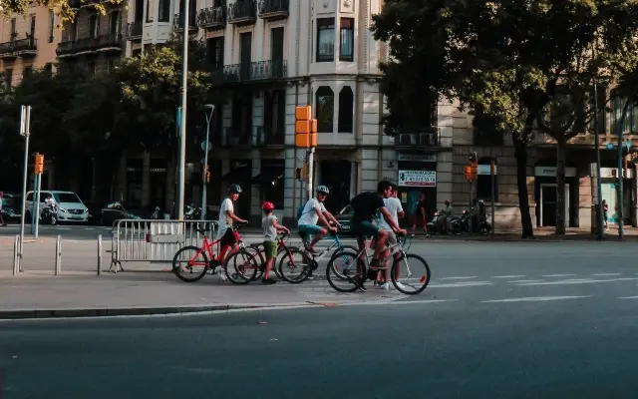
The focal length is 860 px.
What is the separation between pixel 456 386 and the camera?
677 centimetres

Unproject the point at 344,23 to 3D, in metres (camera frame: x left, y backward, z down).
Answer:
(-1.26, -42.72, -8.74)

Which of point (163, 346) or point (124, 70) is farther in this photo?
point (124, 70)

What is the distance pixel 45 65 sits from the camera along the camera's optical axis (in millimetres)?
58781

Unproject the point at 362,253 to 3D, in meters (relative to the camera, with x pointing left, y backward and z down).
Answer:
(-0.72, -14.26, 0.90)

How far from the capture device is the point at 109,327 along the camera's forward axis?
398 inches

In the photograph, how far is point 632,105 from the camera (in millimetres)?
41969

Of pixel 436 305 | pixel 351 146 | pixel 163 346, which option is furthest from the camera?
pixel 351 146

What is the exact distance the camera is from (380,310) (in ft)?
39.1

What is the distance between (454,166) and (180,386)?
122 feet

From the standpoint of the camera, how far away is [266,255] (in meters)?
15.4

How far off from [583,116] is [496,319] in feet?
86.6

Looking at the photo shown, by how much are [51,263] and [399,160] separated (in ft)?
84.4

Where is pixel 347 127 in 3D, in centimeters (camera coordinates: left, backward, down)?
(-141, -4281, -360)

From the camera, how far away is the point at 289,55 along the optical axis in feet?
146

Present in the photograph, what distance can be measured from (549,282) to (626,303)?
133 inches

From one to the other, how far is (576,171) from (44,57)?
3671cm

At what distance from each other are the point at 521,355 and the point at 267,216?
8.03 m

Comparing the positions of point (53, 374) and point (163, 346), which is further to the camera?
point (163, 346)

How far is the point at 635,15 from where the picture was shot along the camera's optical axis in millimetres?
31453

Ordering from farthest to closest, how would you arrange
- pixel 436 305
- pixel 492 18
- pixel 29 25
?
pixel 29 25 → pixel 492 18 → pixel 436 305

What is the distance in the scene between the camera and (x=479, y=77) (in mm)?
30922

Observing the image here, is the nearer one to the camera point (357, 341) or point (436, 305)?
point (357, 341)
